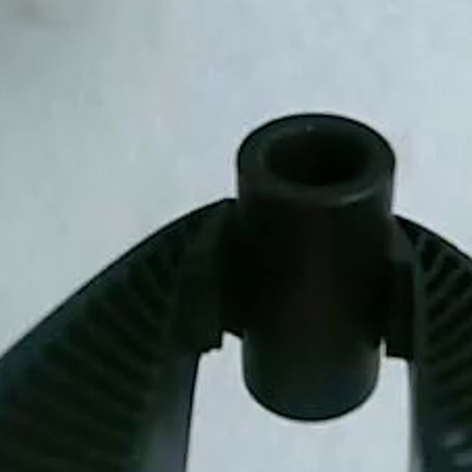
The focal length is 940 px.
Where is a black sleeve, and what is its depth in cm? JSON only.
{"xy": [318, 207], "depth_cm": 11.9}
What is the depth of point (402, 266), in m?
0.13
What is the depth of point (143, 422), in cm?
9.3
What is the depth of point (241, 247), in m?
0.13
